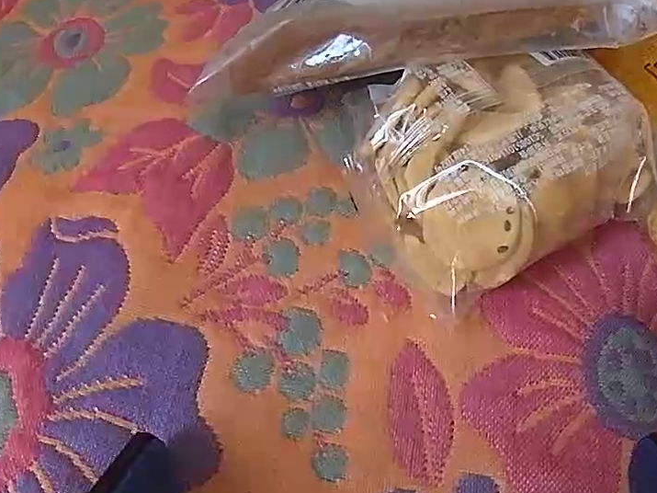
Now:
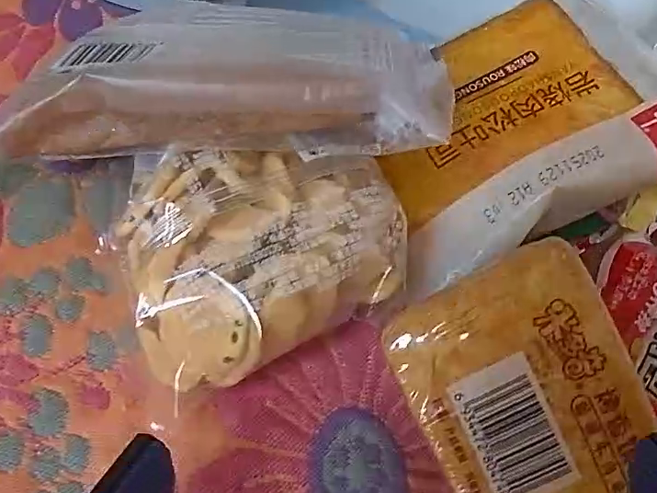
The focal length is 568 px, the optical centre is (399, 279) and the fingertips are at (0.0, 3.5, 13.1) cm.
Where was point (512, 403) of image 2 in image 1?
out of view
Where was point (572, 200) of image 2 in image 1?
out of view
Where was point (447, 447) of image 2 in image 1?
out of view
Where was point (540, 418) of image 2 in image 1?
out of view
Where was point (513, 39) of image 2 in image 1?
out of view
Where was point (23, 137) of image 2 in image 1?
[255, 67]
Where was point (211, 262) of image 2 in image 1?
[472, 157]
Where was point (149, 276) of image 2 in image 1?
[405, 183]
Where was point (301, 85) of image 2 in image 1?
out of view
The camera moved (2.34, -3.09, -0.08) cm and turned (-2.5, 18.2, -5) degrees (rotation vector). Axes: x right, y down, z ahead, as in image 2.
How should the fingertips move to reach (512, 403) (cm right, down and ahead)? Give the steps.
In image 1: out of view, so can't triangulate
Depth: about 13.2 cm
Right of the camera = (x - centre x) * depth / focal length = (512 - 399) * 13.2 / 568 = 2.6 cm
Down from the camera = (y - centre y) * depth / focal length = (403 - 279) * 13.2 / 568 = 2.9 cm
From the fingertips = (right, down, depth) - fingertips = (2.6, 2.9, 13.2) - (0.0, 3.5, 13.1) = (2.6, -0.6, 0.1) cm
Would closing now pinch that exact spot? maybe
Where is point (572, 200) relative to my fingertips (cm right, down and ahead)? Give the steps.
In image 1: out of view, so can't triangulate
Depth: about 17.1 cm
Right of the camera: about 5.4 cm
Down from the camera: about -2.5 cm
From the fingertips = (right, down, depth) - fingertips = (5.4, -2.5, 17.1) - (0.0, 3.5, 13.1) = (5.4, -6.0, 4.0) cm
Would closing now pinch that exact spot? no
